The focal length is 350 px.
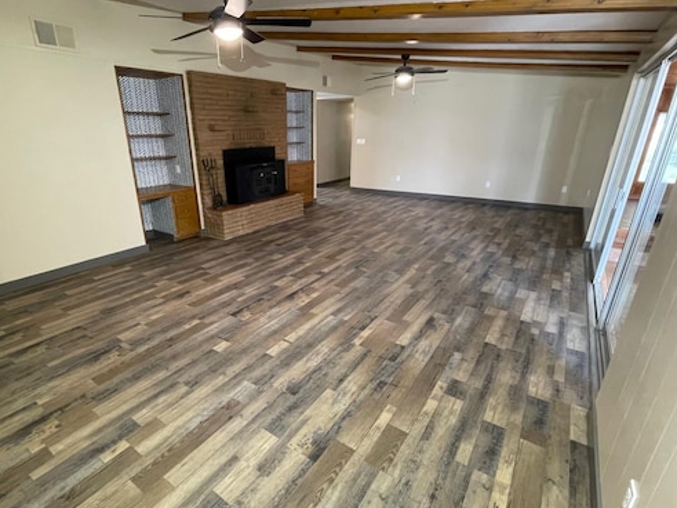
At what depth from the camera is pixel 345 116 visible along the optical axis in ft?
34.7

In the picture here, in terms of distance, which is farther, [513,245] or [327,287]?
[513,245]

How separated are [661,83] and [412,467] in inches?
170

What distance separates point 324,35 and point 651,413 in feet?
16.3

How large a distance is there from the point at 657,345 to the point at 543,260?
11.6ft

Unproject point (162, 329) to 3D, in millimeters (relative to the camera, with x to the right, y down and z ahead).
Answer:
(-1513, 642, 2826)

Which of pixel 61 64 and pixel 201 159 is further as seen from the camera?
pixel 201 159

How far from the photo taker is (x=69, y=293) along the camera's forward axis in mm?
3353

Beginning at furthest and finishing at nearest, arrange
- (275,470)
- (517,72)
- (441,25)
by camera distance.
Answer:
1. (517,72)
2. (441,25)
3. (275,470)

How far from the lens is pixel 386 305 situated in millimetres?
3403

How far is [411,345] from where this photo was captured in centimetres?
279

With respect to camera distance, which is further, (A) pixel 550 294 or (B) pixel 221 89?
(B) pixel 221 89

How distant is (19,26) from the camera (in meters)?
3.03

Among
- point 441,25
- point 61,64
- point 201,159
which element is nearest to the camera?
point 61,64

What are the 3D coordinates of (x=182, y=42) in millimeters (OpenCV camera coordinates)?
(-2040, -2732, 4447)

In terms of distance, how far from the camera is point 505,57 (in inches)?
208

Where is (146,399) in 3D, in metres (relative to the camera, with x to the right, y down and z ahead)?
(-1.21, 0.92, 2.06)

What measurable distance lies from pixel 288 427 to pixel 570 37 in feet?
15.3

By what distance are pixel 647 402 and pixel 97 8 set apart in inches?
210

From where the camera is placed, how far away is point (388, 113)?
827 cm

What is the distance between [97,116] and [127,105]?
85 cm

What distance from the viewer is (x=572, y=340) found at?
3.03 m

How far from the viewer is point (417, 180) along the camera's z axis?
8.39 metres
